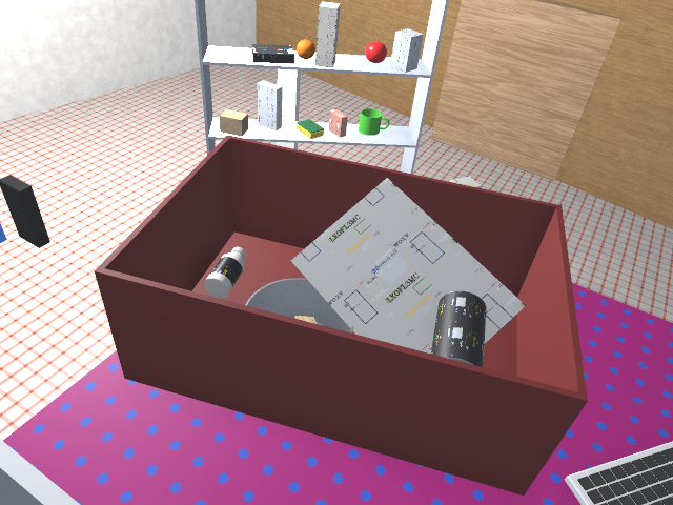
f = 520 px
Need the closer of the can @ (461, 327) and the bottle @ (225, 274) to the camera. the can
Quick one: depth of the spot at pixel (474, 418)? 62.9 centimeters
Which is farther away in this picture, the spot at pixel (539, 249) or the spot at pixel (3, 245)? the spot at pixel (3, 245)
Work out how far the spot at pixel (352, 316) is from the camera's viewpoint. 78.5 centimeters
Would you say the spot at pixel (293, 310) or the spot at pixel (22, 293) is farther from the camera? the spot at pixel (22, 293)
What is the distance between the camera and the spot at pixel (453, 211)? 91.6 centimeters
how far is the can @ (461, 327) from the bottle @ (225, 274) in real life 44.1 centimeters
